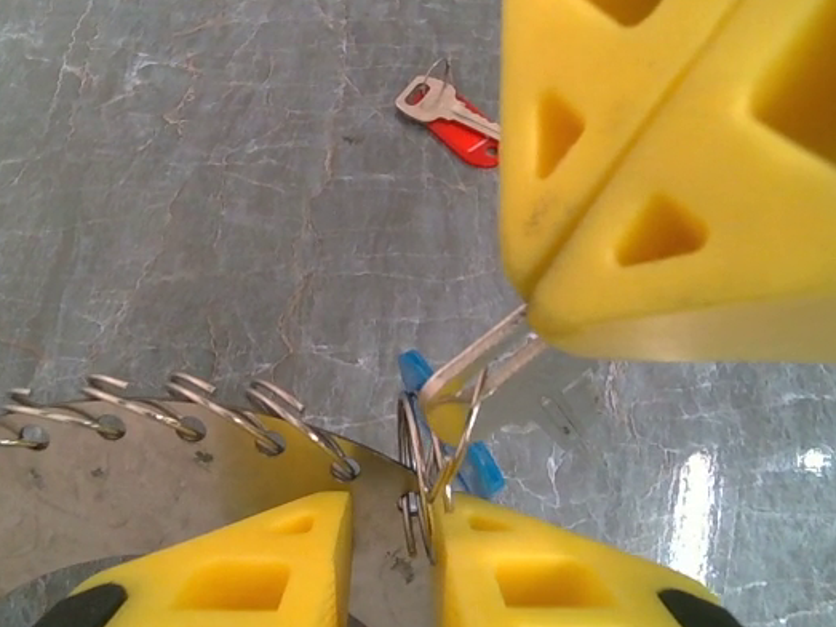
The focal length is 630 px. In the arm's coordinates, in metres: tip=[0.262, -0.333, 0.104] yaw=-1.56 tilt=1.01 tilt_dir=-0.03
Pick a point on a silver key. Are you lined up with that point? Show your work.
Silver key: at (430, 99)
Going straight down, the gripper lands at: (388, 520)
Gap right in the image ≈ 0.023 m
Gap up in the image ≈ 0.186 m
Image right, in the arm's axes = (cos(yaw), sin(yaw)) = (cos(-1.56), sin(-1.56)) = (0.011, -1.000)
Image up, in the arm's axes = (-sin(yaw), cos(yaw)) = (1.000, 0.011)
Move = gap right * image right + gap up * image up = 0.023 * (0.011, -1.000) + 0.186 * (1.000, 0.011) = (0.186, -0.021) m
Target = tip + move = (0.262, -0.333) + (0.186, -0.021) = (0.448, -0.354) m
Distance to move = sqrt(0.186^2 + (-0.021)^2) = 0.187 m
Lined up (within 0.02 m)? 0.187 >= 0.02, so no
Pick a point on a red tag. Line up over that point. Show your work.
Red tag: at (465, 143)
Going straight down, the gripper lands at: (388, 520)
Gap right in the image ≈ 0.036 m
Gap up in the image ≈ 0.164 m
Image right, in the arm's axes = (cos(yaw), sin(yaw)) = (cos(-1.56), sin(-1.56)) = (0.011, -1.000)
Image up, in the arm's axes = (-sin(yaw), cos(yaw)) = (1.000, 0.011)
Move = gap right * image right + gap up * image up = 0.036 * (0.011, -1.000) + 0.164 * (1.000, 0.011) = (0.164, -0.034) m
Target = tip + move = (0.262, -0.333) + (0.164, -0.034) = (0.426, -0.367) m
Distance to move = sqrt(0.164^2 + (-0.034)^2) = 0.167 m
Lined up before the move (within 0.02 m)? 0.167 >= 0.02, so no
